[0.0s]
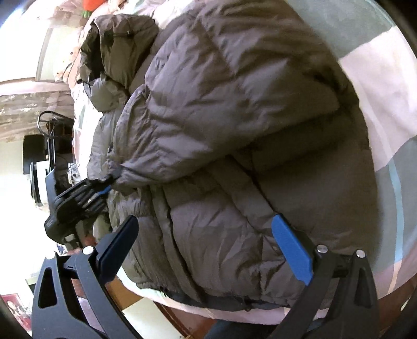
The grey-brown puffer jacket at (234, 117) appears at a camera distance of 5.0 inches.
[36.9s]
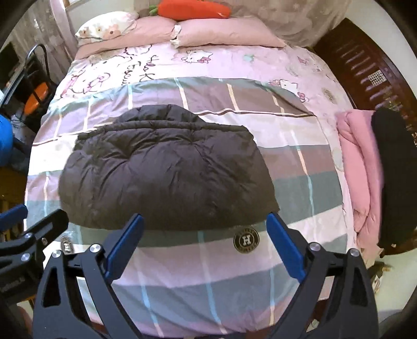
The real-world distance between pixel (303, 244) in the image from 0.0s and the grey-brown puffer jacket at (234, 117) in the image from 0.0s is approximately 4.2 inches.
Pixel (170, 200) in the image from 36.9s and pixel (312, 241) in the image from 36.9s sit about 20.2 inches from each other.
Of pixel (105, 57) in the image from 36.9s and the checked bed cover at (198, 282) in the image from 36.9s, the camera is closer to the checked bed cover at (198, 282) in the image from 36.9s.
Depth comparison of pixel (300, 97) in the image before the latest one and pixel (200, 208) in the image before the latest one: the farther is pixel (200, 208) in the image before the latest one.
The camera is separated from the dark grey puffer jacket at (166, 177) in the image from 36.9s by 13.2 inches.
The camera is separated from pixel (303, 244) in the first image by 2.6 inches.
